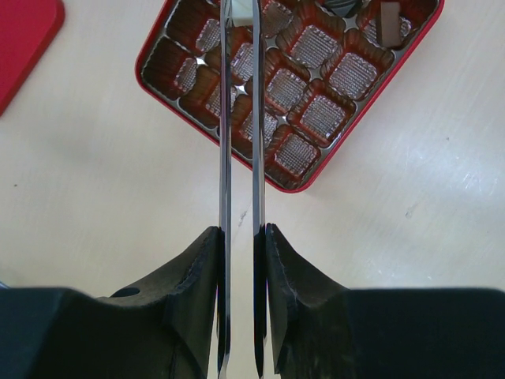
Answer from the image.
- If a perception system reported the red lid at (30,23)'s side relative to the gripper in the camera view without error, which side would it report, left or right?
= left
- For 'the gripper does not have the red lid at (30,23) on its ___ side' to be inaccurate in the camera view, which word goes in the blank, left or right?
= left
